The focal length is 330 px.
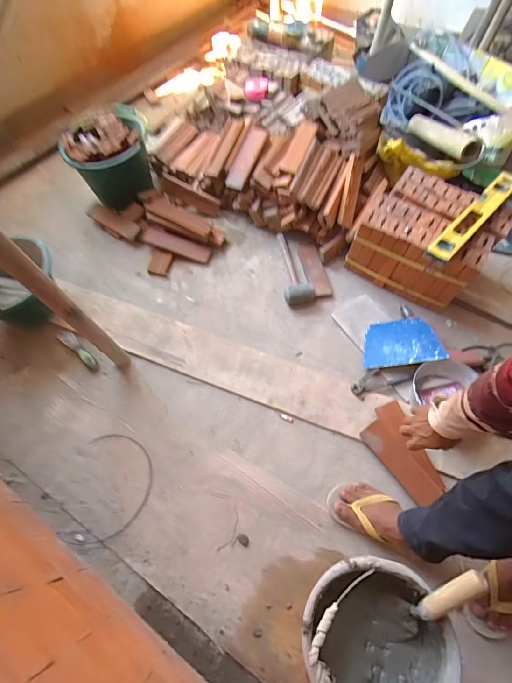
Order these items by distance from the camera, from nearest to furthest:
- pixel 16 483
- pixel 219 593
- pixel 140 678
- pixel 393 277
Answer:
pixel 140 678 → pixel 219 593 → pixel 16 483 → pixel 393 277

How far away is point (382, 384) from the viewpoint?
96.1cm

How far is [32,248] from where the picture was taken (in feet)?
3.100

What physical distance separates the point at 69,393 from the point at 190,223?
66.7 centimetres

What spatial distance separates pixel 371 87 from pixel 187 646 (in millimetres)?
1741

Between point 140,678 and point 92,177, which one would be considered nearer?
point 140,678

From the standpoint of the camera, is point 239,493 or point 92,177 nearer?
point 239,493

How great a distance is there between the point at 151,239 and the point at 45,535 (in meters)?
0.902

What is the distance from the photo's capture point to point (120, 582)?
2.460 ft

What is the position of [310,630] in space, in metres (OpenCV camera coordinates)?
(0.094, 0.497, 0.582)

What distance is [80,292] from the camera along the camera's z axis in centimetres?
108.1

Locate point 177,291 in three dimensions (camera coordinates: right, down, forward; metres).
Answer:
(-0.266, -0.168, 1.107)

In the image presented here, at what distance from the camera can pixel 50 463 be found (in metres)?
0.858

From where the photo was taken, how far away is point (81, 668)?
0.485m

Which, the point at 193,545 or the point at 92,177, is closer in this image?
the point at 193,545

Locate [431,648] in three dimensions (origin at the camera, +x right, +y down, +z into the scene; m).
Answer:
(0.319, 0.559, 0.619)

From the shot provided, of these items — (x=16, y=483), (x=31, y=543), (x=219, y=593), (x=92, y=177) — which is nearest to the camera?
(x=31, y=543)

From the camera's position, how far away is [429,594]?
0.593 metres

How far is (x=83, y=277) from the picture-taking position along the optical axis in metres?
1.124

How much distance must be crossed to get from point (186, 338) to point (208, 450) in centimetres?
33.9

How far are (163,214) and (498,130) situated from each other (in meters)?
1.296

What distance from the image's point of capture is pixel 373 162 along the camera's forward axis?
1.167 meters

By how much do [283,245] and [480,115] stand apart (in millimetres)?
951
